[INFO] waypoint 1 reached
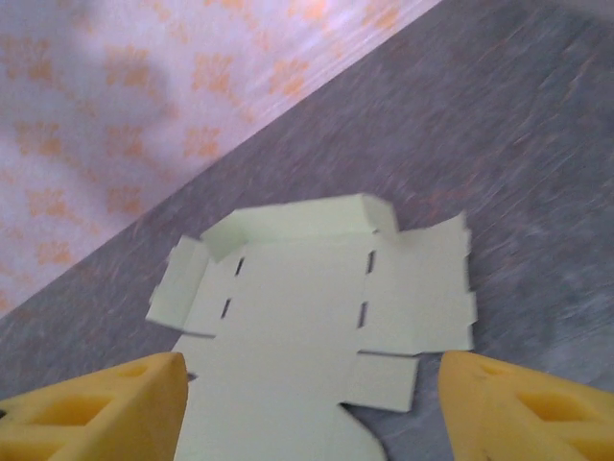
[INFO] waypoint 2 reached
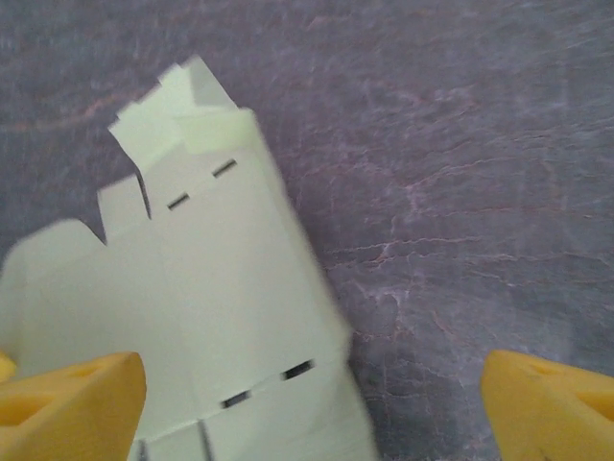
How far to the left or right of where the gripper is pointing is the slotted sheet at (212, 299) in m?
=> 0.063 to the left
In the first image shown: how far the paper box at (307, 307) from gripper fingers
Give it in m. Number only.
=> 0.227
